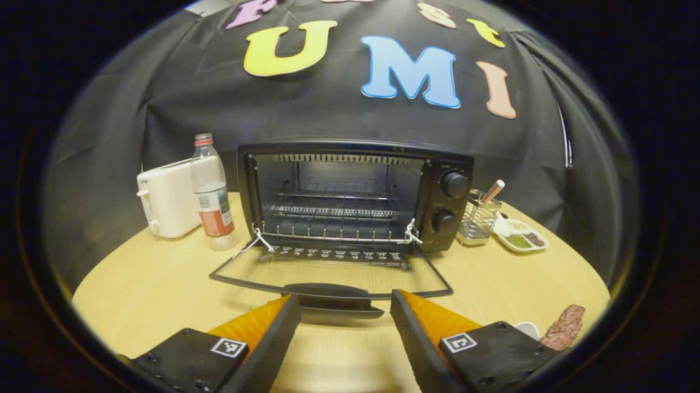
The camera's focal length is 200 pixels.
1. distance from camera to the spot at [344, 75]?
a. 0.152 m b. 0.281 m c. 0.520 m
c. 0.520 m
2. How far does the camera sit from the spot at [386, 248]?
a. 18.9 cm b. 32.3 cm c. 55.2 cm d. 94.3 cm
b. 32.3 cm
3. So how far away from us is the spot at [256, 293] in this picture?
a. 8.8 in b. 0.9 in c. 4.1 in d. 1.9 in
a. 8.8 in
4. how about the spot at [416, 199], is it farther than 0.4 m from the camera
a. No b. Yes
a. No
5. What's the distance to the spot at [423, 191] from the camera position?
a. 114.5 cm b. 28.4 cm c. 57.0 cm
b. 28.4 cm
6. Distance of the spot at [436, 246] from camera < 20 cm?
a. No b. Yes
a. No
